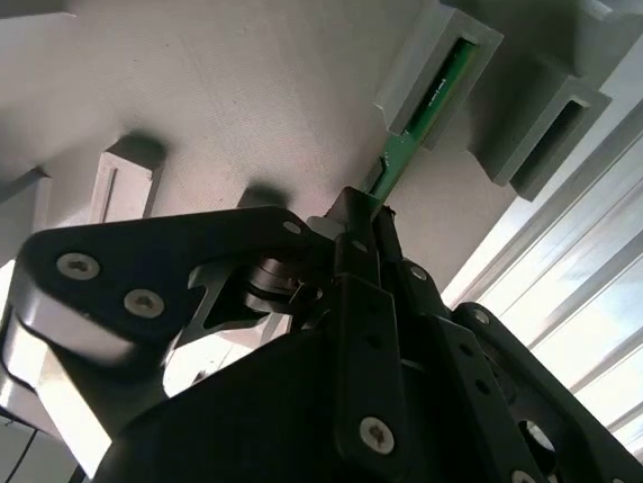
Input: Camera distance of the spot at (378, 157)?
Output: 6.1 inches.
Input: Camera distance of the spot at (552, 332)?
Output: 7.9 inches.
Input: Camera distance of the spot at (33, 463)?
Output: 52.1 inches.
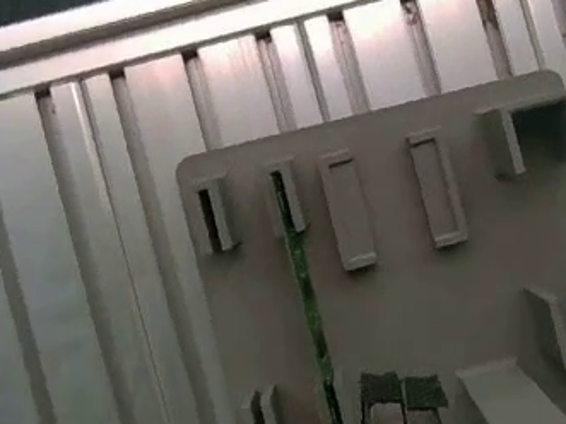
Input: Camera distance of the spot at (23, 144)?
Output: 14.5 inches.
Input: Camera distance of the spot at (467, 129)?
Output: 13.5 inches.
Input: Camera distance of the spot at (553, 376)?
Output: 13.7 inches.
